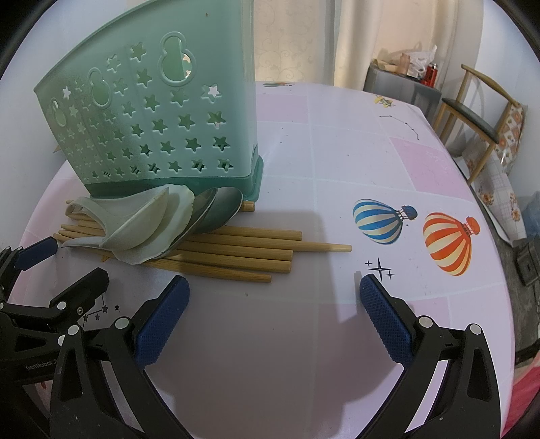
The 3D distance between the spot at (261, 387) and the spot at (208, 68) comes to one hundred seventy-two millimetres.
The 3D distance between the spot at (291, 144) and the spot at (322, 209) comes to ninety-one millimetres.
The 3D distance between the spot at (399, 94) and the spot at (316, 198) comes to one thousand three hundred forty-three millimetres.
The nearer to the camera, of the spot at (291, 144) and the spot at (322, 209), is the spot at (322, 209).
